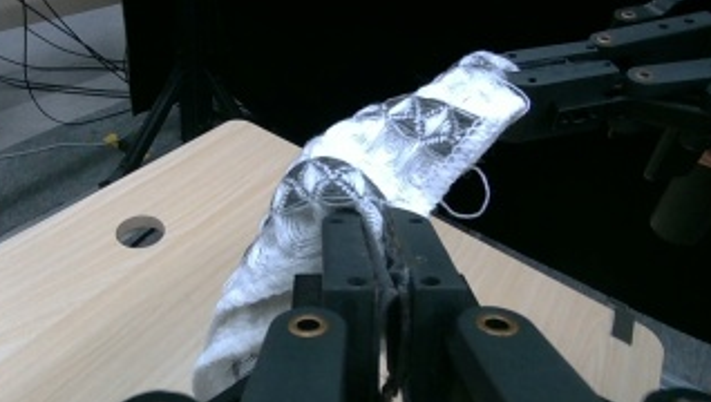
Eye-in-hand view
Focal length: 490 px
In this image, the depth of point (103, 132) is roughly 1.63 metres.
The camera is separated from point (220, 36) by 1.38 metres.
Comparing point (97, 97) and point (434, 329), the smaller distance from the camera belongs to point (434, 329).
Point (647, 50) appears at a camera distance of 0.18 metres.
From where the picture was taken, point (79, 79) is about 1.84 metres away.
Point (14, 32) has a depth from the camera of 1.97 metres.
